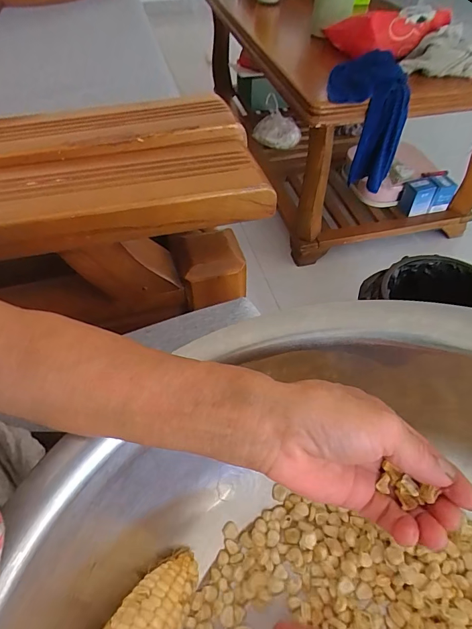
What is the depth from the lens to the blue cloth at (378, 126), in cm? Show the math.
Opposite edges: (346, 61), (377, 192)
Actual size across the line of sight ≈ 29.2 cm
Apparent size = sqrt((377 - 346)^2 + (192 - 61)^2) = 135 px
Focal length ≈ 390 px
Distance from the camera = focal length * actual size / apparent size = 390 * 29.2 / 135 = 84.4 cm
